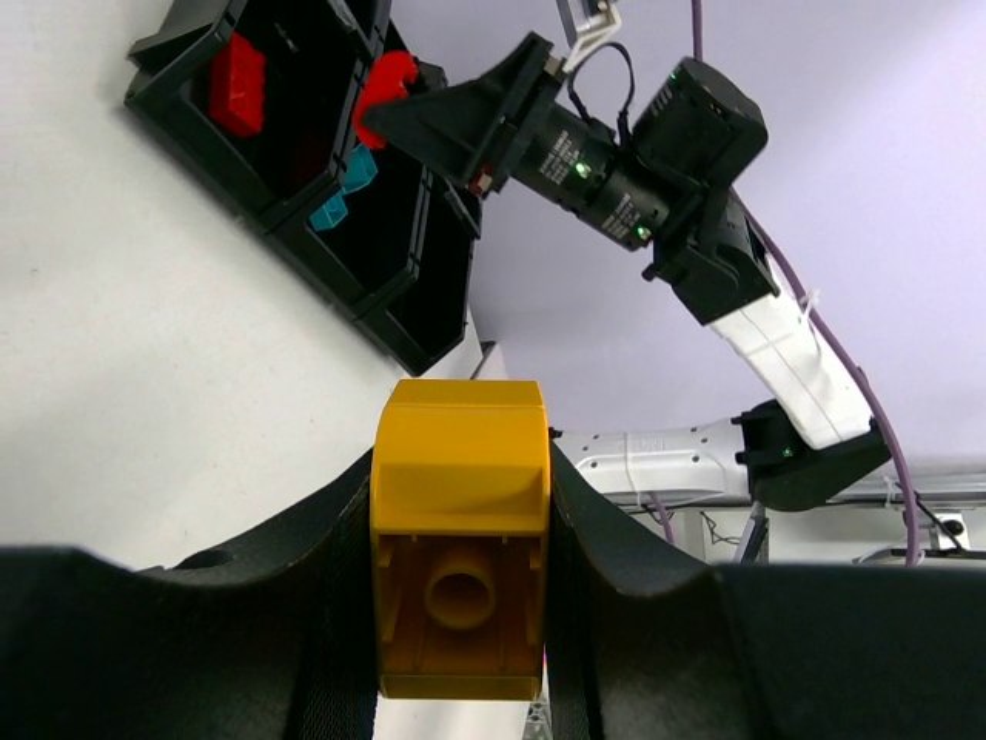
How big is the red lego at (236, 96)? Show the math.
Physical span ≈ 7.0 cm
Endpoints: (235, 134), (240, 36)
Span in the image = √((240 - 235)² + (134 - 36)²) = 98 px
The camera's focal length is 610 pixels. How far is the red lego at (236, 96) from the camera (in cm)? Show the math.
Depth = focal length · physical span / span in the image = 610 · 7.0 / 98 = 43.6 cm
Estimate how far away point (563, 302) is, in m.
0.875
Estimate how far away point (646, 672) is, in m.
0.053
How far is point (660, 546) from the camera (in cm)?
8.4
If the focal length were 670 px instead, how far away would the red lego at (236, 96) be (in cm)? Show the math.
Depth = focal length · physical span / span in the image = 670 · 7.0 / 98 = 47.9 cm
